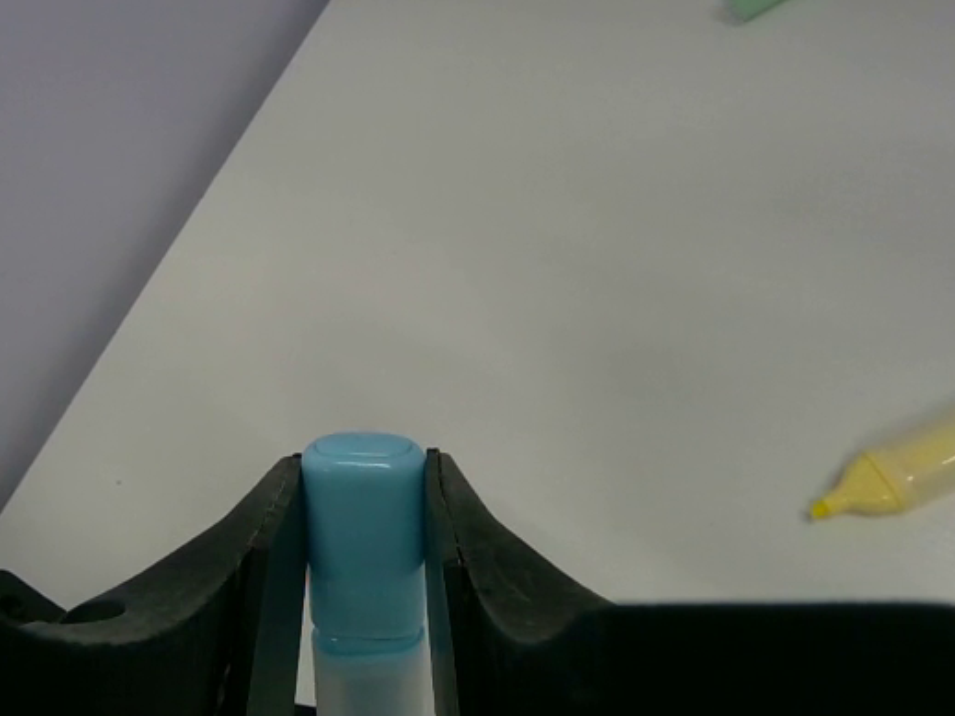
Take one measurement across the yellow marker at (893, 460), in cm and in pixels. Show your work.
Physical size ≈ 2.5 cm
Edges: (882, 436), (915, 506)
Apparent size = √((915 − 882)² + (506 − 436)²) = 77 px
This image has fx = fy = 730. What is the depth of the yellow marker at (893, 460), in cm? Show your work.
Depth = focal length × physical size ÷ apparent size = 730 × 2.5 ÷ 77 = 23.7 cm
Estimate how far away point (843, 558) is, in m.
0.25
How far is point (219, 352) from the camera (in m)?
0.47
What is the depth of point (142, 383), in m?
0.49
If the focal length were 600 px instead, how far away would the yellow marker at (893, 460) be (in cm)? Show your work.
Depth = focal length × physical size ÷ apparent size = 600 × 2.5 ÷ 77 = 19.5 cm
